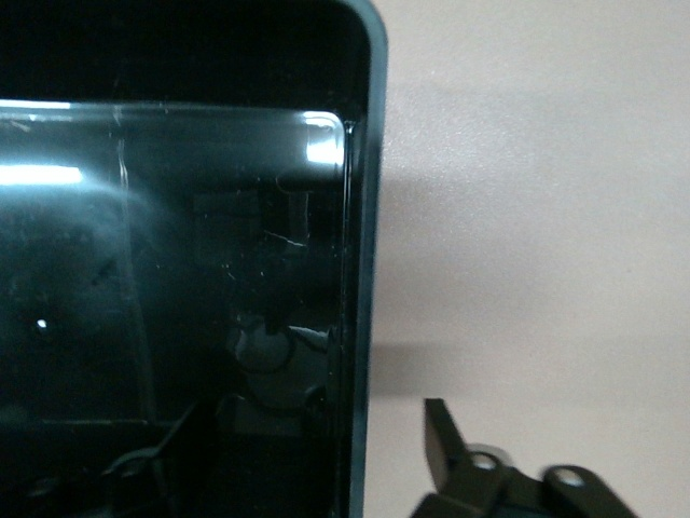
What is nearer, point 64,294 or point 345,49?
point 345,49

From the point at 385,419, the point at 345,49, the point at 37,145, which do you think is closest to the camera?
the point at 345,49

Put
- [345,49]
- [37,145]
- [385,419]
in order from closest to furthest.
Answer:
1. [345,49]
2. [37,145]
3. [385,419]

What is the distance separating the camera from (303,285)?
0.629 feet

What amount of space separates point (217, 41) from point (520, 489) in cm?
14.3

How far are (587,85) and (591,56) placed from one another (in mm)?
12

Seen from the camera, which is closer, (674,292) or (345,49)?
(345,49)

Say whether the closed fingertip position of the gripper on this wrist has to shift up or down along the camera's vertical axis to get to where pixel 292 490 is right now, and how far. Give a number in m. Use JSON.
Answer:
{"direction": "down", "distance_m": 0.050}

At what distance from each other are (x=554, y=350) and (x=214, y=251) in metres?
0.169

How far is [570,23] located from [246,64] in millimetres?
140

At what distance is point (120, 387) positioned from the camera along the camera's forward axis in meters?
0.203

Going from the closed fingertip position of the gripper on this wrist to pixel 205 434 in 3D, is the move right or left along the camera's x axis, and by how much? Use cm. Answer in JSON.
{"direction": "left", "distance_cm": 3.7}

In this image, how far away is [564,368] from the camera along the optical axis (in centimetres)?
20.5

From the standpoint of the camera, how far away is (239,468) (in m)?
0.207

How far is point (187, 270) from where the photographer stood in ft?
0.626

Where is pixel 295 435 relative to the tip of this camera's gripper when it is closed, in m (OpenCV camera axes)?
(-0.015, 0.028, 0.045)

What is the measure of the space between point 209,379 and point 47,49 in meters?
0.146

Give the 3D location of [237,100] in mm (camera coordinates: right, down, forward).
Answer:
(-43, -63, 163)

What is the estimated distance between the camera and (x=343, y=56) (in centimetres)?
11.1

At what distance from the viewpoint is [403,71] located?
181mm

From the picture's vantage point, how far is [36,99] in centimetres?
17.5

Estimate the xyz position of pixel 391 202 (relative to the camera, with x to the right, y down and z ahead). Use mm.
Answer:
(20, -27, 192)

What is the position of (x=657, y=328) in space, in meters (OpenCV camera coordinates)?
(0.150, 0.033, 0.200)

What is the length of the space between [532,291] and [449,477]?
0.120 m

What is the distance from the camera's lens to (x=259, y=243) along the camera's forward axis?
0.617ft

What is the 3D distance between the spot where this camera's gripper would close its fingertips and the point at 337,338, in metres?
0.041
